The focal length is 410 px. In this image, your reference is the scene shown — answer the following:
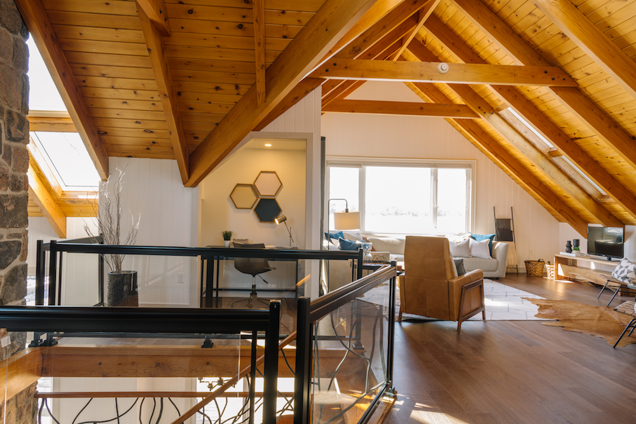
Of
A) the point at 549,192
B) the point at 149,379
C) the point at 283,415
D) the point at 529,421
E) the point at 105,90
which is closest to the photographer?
the point at 149,379

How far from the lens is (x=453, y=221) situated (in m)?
8.55

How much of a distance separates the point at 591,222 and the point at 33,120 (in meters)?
8.91

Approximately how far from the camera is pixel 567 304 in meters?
5.36

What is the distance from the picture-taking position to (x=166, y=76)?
10.9 feet

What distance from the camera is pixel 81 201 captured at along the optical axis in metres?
5.61

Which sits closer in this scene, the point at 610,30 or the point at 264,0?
the point at 264,0

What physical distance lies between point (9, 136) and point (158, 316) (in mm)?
2281

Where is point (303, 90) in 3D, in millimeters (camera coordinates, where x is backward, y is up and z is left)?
(-4727, 1414, 167)

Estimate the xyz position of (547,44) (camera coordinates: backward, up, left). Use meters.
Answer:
(-4.62, 1.90, -2.61)

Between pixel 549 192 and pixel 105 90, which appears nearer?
pixel 105 90

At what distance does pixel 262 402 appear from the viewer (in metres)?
1.19

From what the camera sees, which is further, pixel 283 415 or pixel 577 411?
pixel 577 411

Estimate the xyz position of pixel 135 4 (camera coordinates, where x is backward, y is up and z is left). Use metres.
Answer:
(-2.94, 1.50, 1.32)

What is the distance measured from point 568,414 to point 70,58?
14.4 ft

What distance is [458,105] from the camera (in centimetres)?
695

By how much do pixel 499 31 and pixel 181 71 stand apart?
3701 millimetres

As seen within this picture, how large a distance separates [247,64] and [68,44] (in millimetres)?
1387

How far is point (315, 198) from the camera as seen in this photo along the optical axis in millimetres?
4734

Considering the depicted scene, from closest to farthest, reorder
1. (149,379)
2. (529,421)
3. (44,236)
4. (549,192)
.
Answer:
(149,379), (529,421), (44,236), (549,192)

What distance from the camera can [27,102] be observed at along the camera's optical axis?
281 centimetres

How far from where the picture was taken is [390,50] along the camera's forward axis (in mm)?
6781

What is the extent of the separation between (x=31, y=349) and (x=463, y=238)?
7511 mm
